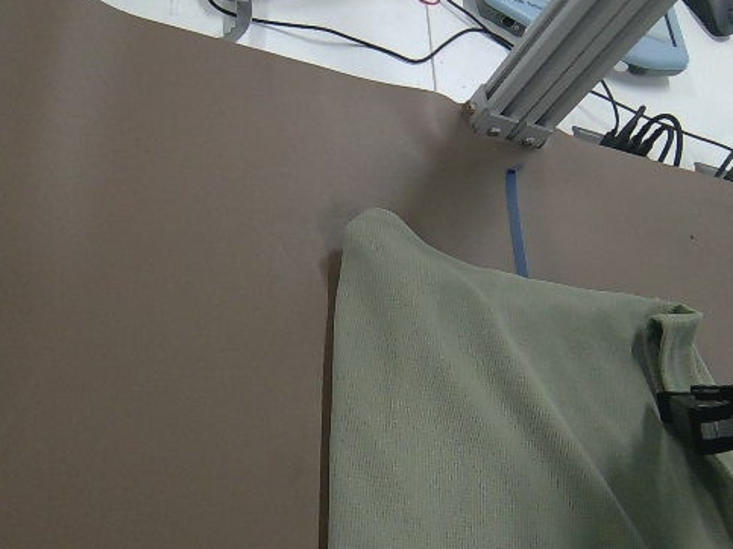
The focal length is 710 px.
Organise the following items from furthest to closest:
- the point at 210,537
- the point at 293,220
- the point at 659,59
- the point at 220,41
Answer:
1. the point at 659,59
2. the point at 220,41
3. the point at 293,220
4. the point at 210,537

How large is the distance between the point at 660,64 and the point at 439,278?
1.946 feet

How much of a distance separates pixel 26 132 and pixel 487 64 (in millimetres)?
544

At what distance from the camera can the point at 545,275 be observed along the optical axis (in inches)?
21.29

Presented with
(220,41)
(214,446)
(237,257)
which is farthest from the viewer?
(220,41)

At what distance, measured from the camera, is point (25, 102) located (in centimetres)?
43.0

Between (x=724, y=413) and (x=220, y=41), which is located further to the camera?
(x=220, y=41)

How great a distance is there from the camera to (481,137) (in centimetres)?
58.4

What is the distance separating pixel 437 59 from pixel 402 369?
0.453 meters

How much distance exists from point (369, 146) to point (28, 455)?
31.7 centimetres

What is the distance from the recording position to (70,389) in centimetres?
35.8

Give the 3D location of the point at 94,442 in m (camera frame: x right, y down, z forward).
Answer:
(-0.139, 0.086, 0.350)

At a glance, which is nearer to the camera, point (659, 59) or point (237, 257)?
point (237, 257)

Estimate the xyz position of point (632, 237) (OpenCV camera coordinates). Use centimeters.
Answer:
(21.9, -3.0, 60.0)

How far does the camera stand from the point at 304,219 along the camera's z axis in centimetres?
47.3

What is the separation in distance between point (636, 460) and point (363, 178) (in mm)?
271

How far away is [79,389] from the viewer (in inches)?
14.17

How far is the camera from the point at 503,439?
1.468 feet

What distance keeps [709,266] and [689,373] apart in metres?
0.130

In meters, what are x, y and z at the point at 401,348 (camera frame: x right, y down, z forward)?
(0.022, 0.047, 0.451)

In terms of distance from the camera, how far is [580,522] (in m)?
0.439

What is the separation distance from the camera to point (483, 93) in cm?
56.9

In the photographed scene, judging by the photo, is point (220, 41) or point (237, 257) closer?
point (237, 257)
